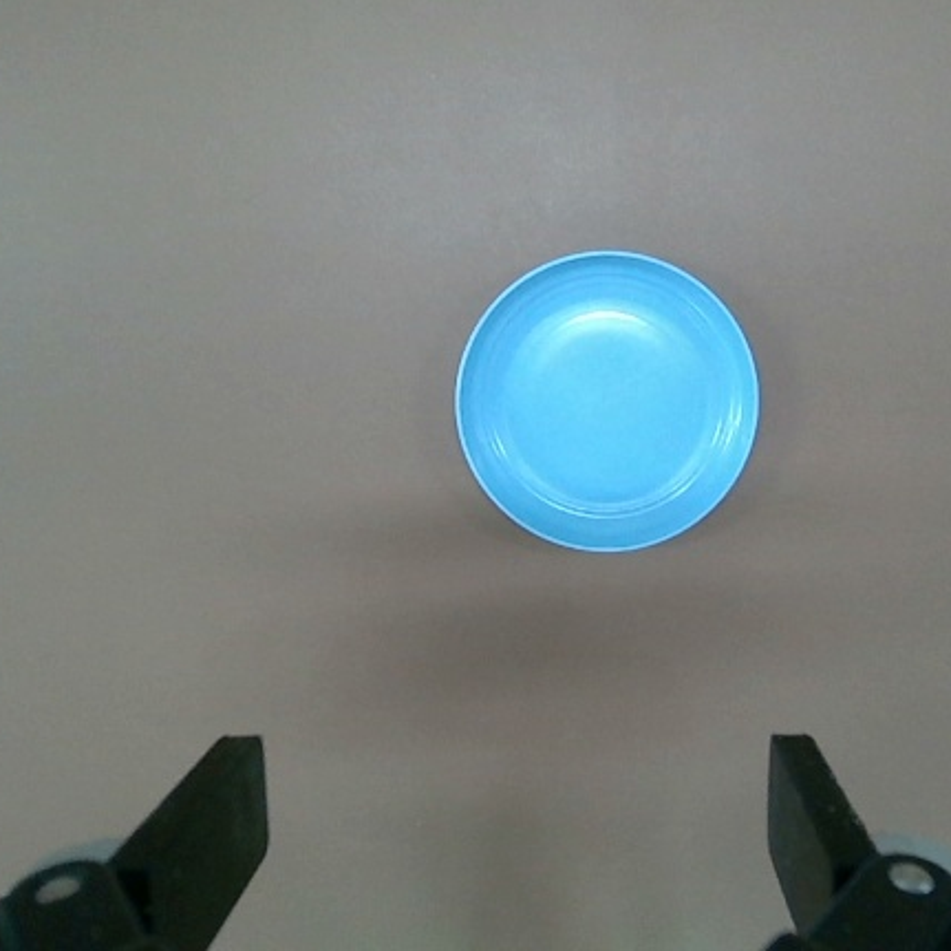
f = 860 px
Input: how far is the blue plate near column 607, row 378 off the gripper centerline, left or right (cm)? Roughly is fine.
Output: right: 3
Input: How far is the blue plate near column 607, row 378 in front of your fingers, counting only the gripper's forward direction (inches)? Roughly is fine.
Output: 16
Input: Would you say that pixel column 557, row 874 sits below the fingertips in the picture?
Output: yes
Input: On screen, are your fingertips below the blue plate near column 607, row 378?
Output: yes
